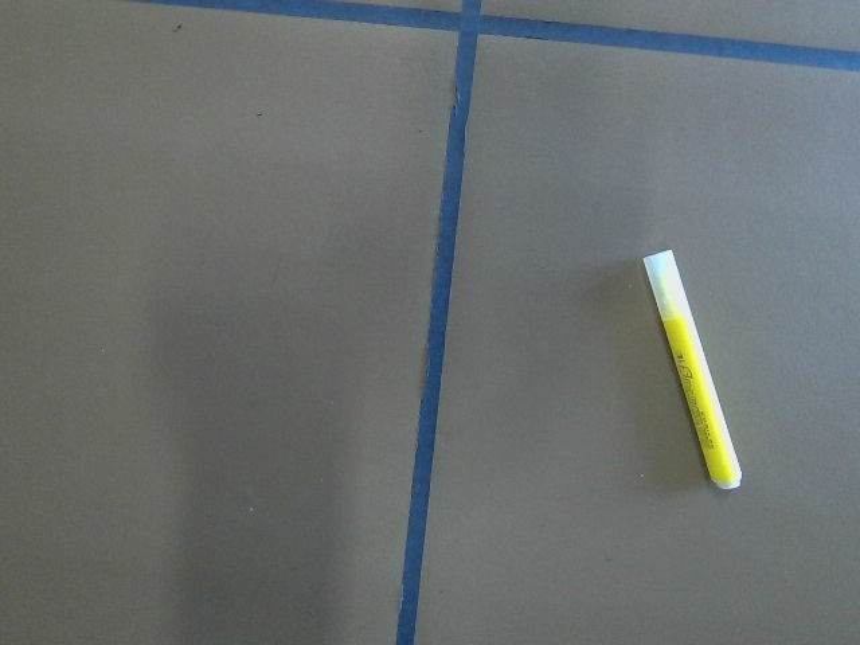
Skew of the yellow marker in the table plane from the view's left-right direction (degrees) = 73
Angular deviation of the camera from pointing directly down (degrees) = 2
